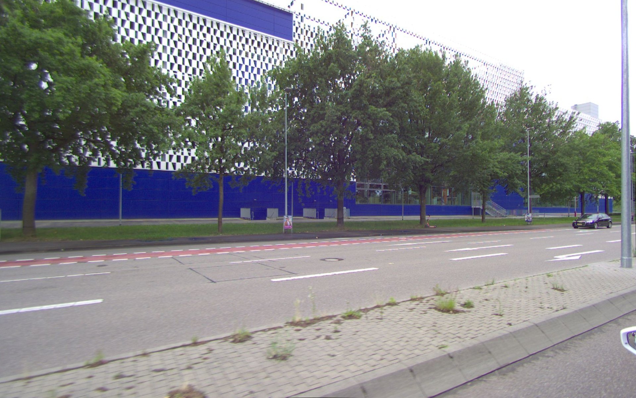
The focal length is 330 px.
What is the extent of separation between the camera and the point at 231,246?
47.0ft

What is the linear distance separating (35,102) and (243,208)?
75.1 feet

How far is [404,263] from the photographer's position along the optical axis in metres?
8.75

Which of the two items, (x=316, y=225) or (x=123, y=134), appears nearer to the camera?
(x=123, y=134)

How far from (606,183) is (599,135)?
6.92 metres

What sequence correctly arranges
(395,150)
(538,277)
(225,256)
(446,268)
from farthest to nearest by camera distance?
(395,150) → (225,256) → (446,268) → (538,277)

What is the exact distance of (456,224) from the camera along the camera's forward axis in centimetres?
3134

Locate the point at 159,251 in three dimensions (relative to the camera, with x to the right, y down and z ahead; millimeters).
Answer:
(-6219, 1850, 12602)

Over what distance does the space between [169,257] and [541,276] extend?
10124 millimetres

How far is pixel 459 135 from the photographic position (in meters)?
26.9

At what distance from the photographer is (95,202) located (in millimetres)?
30202

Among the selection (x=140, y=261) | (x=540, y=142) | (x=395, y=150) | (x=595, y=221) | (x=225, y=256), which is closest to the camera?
(x=140, y=261)

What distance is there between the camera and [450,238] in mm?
17116

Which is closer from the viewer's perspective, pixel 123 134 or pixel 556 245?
pixel 556 245

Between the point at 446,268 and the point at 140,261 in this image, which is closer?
the point at 446,268

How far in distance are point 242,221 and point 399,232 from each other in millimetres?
13236

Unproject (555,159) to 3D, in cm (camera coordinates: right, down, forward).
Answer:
(2763, -479, 3838)

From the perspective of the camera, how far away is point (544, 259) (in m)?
9.07

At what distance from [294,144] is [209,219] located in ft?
38.1

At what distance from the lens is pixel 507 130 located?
4053cm

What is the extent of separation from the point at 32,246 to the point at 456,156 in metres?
30.8

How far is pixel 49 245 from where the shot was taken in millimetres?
14693

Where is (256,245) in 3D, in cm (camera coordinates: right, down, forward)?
(-284, 188, 1461)
